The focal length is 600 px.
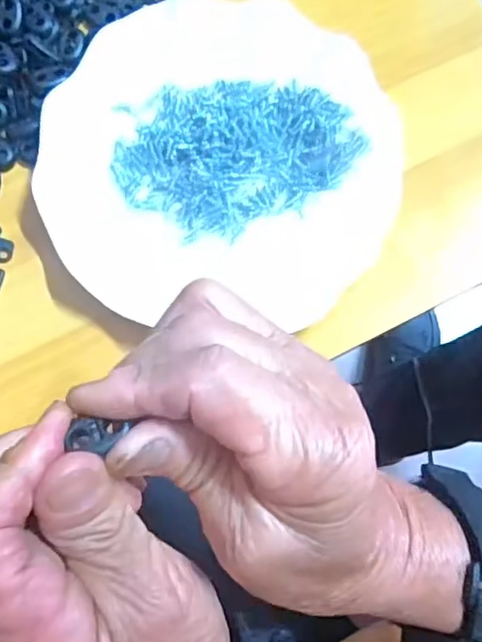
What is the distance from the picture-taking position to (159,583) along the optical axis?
17.2cm

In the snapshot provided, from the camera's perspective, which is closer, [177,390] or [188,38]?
[177,390]

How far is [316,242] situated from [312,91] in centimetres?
8.4

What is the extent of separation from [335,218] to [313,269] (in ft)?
0.100

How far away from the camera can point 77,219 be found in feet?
1.041

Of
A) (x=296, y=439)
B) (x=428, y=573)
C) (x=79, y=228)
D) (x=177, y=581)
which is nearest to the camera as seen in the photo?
(x=296, y=439)

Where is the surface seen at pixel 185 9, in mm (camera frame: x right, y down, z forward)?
(-30, -170, 337)

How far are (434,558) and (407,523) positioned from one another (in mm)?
14

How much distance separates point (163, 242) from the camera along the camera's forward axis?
12.69 inches

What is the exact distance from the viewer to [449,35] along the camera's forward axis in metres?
0.353

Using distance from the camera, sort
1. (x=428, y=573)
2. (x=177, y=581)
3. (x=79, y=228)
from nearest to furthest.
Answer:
1. (x=177, y=581)
2. (x=428, y=573)
3. (x=79, y=228)

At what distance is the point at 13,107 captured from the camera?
338mm

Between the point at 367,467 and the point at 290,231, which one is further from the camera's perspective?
the point at 290,231

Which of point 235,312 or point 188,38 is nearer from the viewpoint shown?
point 235,312

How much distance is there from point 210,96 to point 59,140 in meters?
0.085

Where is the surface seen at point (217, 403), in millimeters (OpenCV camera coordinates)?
(-6, 21, 156)

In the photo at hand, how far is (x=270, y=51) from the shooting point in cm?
33.6

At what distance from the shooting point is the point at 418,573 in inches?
7.76

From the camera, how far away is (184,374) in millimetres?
159

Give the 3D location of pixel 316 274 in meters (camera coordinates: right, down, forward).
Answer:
(0.039, -0.024, 0.308)

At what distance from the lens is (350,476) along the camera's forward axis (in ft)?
0.505

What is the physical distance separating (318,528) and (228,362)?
0.051m

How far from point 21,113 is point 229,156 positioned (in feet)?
0.388
